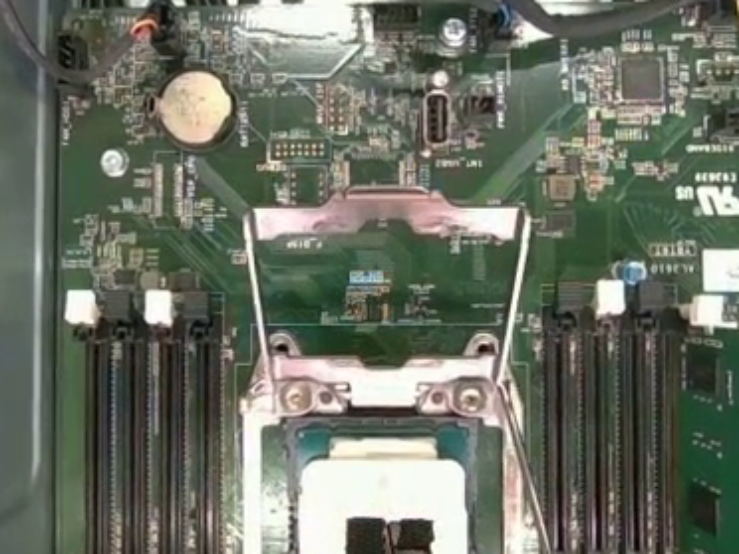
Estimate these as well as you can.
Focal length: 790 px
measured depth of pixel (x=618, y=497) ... 21.4 centimeters
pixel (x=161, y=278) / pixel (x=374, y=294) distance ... 5.9 centimeters
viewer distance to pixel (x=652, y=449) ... 21.4 centimeters
